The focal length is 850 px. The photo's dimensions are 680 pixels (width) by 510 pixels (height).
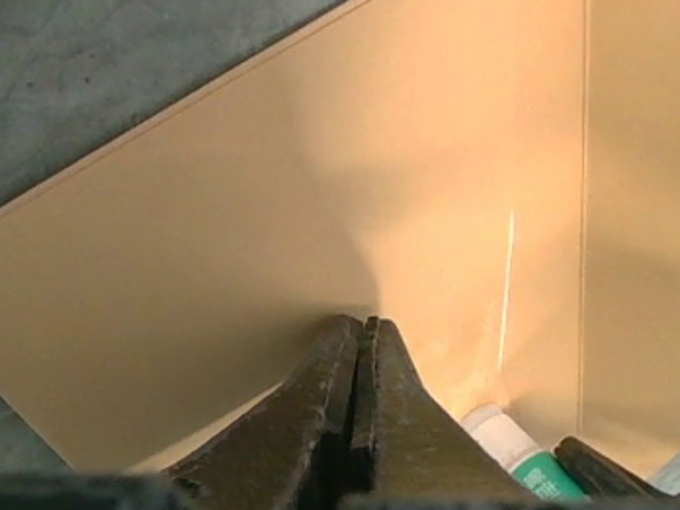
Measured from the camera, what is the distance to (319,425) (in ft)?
0.31

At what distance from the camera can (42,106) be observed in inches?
3.76

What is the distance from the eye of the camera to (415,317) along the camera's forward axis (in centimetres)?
16.3

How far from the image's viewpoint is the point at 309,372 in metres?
0.11

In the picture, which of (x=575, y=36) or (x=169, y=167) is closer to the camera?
(x=169, y=167)

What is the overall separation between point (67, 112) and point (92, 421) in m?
0.05

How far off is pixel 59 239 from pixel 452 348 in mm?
96

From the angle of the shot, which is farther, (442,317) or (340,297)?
(442,317)

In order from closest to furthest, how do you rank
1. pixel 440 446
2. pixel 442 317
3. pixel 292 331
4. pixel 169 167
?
pixel 440 446
pixel 169 167
pixel 292 331
pixel 442 317

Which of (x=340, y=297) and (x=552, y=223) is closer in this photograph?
(x=340, y=297)

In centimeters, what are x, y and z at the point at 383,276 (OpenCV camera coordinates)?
(0.8, 0.4, 14.9)

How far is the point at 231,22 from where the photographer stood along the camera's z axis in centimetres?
10.4

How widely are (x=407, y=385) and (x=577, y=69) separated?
76 millimetres

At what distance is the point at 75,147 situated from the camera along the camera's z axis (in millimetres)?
101

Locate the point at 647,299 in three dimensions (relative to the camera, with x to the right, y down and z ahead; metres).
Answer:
(0.073, 0.011, 0.196)

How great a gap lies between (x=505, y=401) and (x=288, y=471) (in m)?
0.14

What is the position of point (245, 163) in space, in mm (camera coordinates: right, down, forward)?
(-13, -12, 115)

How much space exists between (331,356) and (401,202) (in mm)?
34

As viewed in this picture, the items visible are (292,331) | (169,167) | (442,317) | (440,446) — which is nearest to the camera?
(440,446)

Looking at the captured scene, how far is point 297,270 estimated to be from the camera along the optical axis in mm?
134

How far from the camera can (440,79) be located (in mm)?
130

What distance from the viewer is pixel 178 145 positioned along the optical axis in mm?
107

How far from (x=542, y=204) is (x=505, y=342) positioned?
0.126ft
